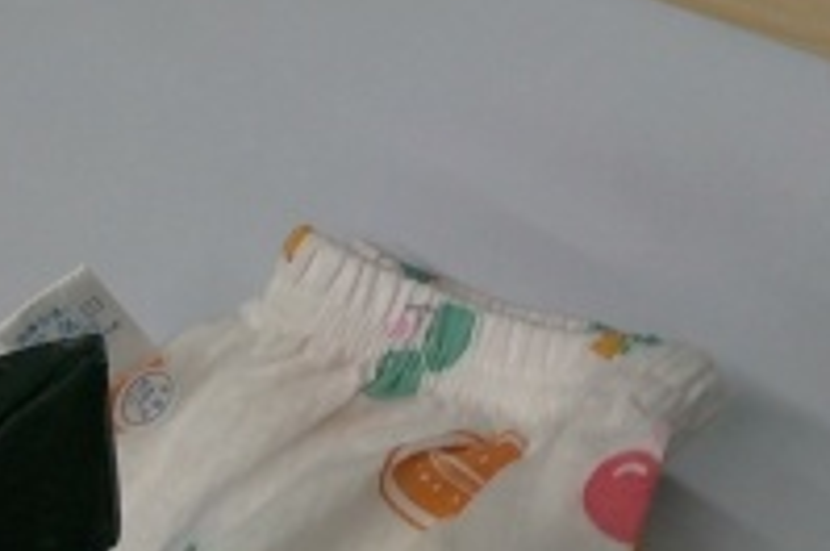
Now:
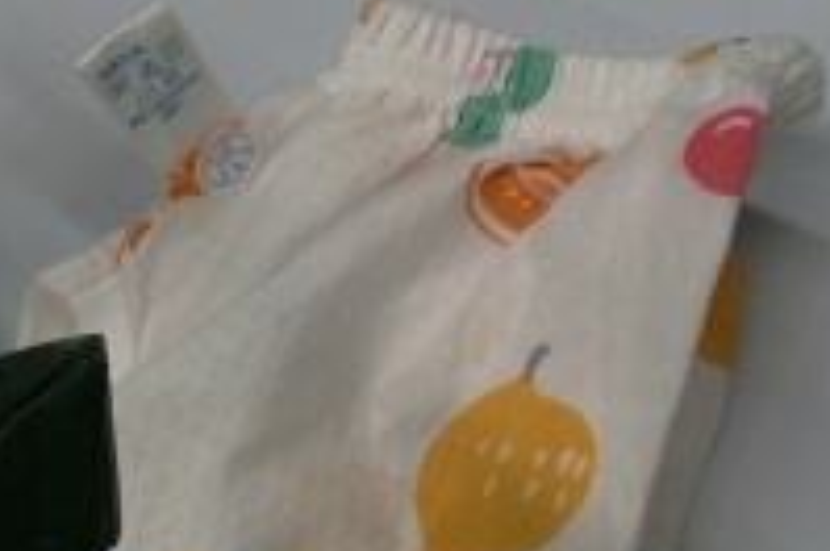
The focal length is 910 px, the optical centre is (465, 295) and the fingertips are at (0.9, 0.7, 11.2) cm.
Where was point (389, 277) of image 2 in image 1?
out of view
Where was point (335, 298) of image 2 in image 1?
out of view
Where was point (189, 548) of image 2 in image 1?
out of view
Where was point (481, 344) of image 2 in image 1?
out of view
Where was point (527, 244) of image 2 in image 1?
[436, 544]
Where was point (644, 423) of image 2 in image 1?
out of view
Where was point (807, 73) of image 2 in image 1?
[707, 391]
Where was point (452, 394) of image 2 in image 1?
out of view
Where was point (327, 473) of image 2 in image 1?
out of view
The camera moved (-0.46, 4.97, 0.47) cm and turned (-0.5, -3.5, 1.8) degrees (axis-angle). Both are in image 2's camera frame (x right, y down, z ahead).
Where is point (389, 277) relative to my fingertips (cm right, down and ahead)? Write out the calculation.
Same point in image 1: out of view, so can't triangulate
Depth ≈ 15.6 cm
Right of the camera = (x - centre x) * depth / focal length = (389 - 465) * 15.6 / 910 = -1.3 cm
Down from the camera = (y - centre y) * depth / focal length = (277 - 295) * 15.6 / 910 = -0.3 cm
From the fingertips = (right, down, depth) - fingertips = (-1.3, -0.3, 15.6) - (0.9, 0.7, 11.2) = (-2.2, -1.0, 4.4) cm
Between the fingers? no
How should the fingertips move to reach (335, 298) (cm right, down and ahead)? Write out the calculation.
Same point in image 1: out of view, so can't triangulate
Depth ≈ 15.3 cm
Right of the camera = (x - centre x) * depth / focal length = (335 - 465) * 15.3 / 910 = -2.2 cm
Down from the camera = (y - centre y) * depth / focal length = (298 - 295) * 15.3 / 910 = 0.1 cm
From the fingertips = (right, down, depth) - fingertips = (-2.2, 0.1, 15.3) - (0.9, 0.7, 11.2) = (-3.1, -0.6, 4.1) cm
Between the fingers? no
